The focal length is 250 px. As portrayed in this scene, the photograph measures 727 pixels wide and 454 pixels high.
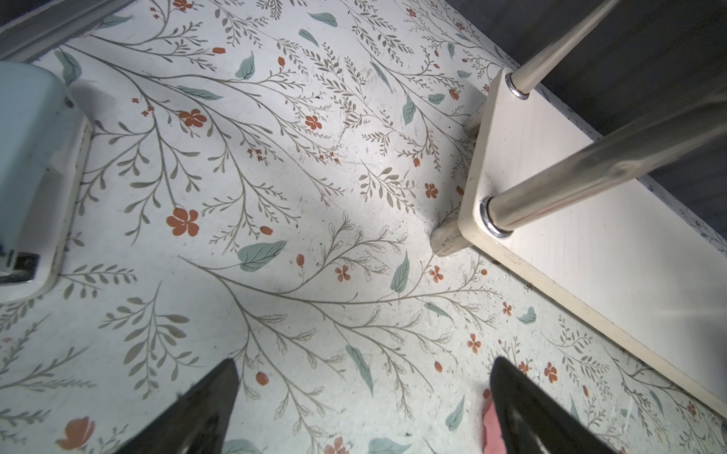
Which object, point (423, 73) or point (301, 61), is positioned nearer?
point (301, 61)

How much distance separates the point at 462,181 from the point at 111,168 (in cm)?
29.0

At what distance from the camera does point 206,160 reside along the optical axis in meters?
0.18

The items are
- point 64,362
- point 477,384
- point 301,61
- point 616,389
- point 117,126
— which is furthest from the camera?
point 616,389

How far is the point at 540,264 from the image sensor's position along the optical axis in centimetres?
18.5

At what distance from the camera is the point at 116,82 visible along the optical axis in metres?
0.17

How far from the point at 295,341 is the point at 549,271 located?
7.31 inches

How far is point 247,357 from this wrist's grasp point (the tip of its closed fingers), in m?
0.09

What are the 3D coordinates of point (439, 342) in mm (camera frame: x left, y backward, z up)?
(-61, -207, -87)

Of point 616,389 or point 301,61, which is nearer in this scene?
point 301,61

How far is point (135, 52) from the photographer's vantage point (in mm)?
186

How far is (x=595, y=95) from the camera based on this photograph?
0.46 meters

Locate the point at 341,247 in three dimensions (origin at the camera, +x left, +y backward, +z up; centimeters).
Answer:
(1.8, -20.0, -1.5)

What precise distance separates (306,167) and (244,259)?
0.08 meters

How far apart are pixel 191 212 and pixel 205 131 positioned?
2.35 inches

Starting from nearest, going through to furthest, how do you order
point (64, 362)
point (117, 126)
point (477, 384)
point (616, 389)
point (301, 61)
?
point (64, 362)
point (117, 126)
point (477, 384)
point (301, 61)
point (616, 389)

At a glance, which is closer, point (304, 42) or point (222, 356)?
point (222, 356)

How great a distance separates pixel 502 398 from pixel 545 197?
0.11 metres

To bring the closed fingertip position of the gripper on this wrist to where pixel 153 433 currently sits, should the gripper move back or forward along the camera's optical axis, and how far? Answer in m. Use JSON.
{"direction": "back", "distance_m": 0.032}

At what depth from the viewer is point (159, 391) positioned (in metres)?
0.13

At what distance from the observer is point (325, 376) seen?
167 millimetres

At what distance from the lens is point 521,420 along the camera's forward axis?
78mm

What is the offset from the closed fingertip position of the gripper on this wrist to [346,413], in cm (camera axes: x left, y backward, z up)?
(1.0, -7.1, -6.2)

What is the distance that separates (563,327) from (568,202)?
0.644 ft

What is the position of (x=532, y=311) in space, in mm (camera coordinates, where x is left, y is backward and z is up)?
(-171, -258, -80)

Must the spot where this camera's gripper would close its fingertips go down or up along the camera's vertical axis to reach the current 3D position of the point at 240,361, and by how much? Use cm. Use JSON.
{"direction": "down", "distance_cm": 2.4}

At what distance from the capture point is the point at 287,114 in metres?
0.22
